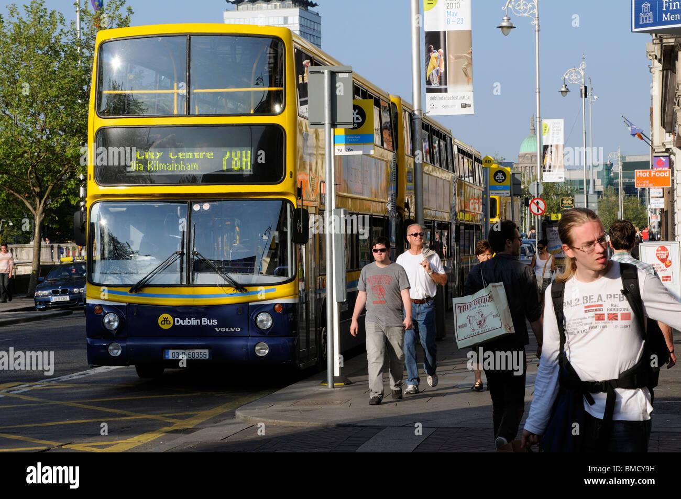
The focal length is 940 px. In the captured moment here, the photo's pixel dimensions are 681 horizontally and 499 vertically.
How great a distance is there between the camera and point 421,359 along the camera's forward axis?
562 inches

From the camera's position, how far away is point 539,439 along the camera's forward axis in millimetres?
4258

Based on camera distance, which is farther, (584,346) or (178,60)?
(178,60)

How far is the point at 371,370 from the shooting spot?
32.5ft

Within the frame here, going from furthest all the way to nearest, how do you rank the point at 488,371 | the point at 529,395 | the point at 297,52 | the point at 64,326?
the point at 64,326
the point at 297,52
the point at 529,395
the point at 488,371

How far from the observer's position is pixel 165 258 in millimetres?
11234

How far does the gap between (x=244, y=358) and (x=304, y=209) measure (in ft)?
6.32

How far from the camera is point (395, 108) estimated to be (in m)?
17.3

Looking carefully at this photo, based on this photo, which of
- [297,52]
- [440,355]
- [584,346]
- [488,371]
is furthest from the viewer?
[440,355]

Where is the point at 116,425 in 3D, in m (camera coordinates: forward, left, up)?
(9.27, 2.20, -1.73)

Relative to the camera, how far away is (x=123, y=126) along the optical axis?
1132 cm

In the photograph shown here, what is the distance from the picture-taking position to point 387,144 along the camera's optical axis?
16531mm

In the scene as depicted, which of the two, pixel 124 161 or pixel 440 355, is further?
pixel 440 355

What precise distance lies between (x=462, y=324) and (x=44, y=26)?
3185 centimetres

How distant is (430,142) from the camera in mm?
20453

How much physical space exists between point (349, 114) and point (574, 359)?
6870 millimetres

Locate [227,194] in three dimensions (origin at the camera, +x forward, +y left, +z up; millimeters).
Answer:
(11266, 1354, 657)

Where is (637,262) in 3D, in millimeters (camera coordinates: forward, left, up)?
(6426, -2024, -89)

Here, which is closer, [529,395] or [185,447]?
[185,447]

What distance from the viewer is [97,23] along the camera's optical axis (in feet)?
118

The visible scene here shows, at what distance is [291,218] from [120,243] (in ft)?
6.81

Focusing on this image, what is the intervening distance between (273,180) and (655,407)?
498 centimetres

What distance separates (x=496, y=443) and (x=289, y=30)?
6870 millimetres
